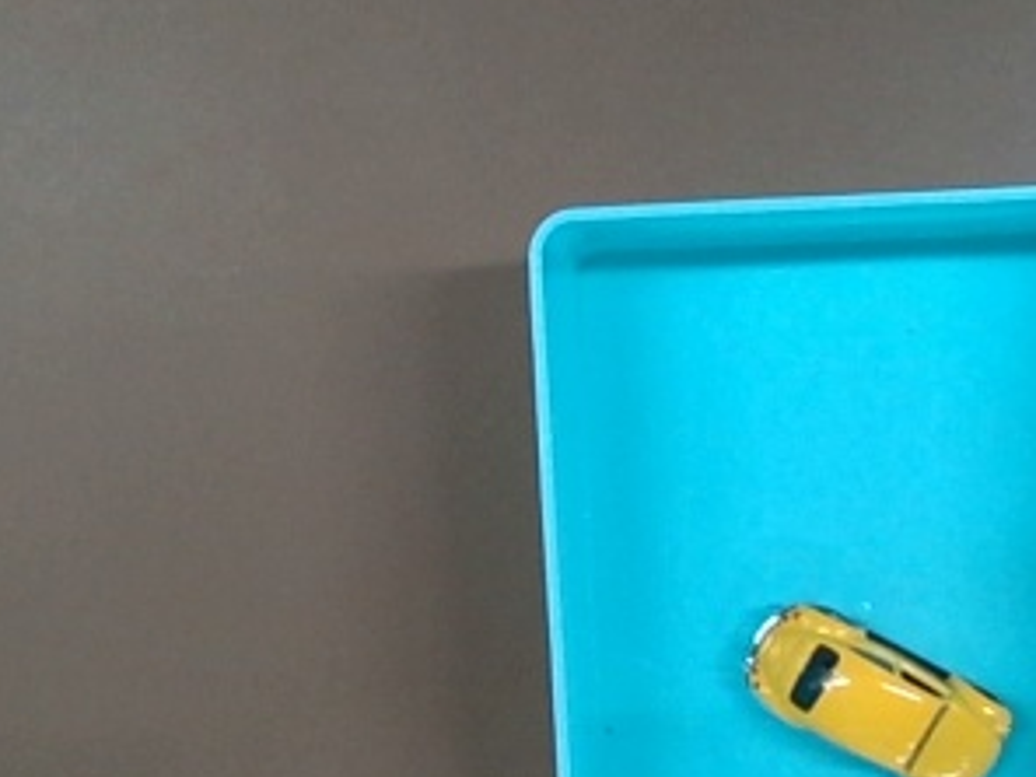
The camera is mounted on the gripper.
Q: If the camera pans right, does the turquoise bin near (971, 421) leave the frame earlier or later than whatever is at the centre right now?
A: later
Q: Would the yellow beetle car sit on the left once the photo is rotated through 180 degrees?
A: yes
